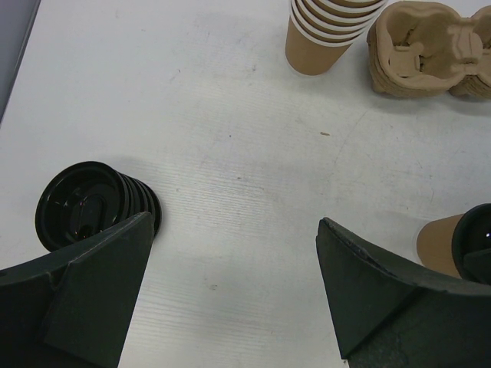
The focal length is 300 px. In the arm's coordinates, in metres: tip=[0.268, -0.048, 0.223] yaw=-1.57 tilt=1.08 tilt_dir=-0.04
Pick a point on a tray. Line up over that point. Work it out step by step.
Tray: pixel (430, 50)
Where the gripper would land: (227, 236)
Error right in the image ≈ 0.245 m
Error up in the image ≈ 0.228 m
Image right, in the arm's axes = (cos(yaw), sin(yaw)) = (cos(-1.57), sin(-1.57)) = (0.001, -1.000)
Image up, in the arm's axes = (-sin(yaw), cos(yaw)) = (1.000, 0.001)
Move = error right · image right + error up · image up = 0.245 · (0.001, -1.000) + 0.228 · (1.000, 0.001) = (0.228, -0.245) m
New position = tip + move = (0.268, -0.048) + (0.228, -0.245) = (0.496, -0.293) m
Length of the move = √(0.228² + (-0.245)²) = 0.335 m
Lined up before moving (within 0.02 m)? 0.335 ≥ 0.02, so no
